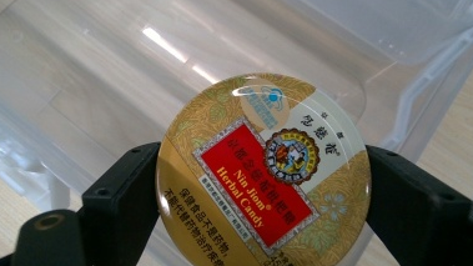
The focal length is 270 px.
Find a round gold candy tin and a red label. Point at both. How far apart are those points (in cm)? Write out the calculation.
Round gold candy tin: at (263, 166), depth ≈ 7.4 cm
Red label: at (271, 204), depth ≈ 7.3 cm
Difference in the image plane ≈ 1.0 cm
Depth difference = 7.4 - 7.3 = 0.1 cm
Distance = sqrt(difference in the image plane^2 + depth difference^2) = sqrt(1.0^2 + 0.1^2) = 1.0 cm
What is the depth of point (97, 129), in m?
0.219
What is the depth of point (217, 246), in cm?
7.2
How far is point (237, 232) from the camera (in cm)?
7.2
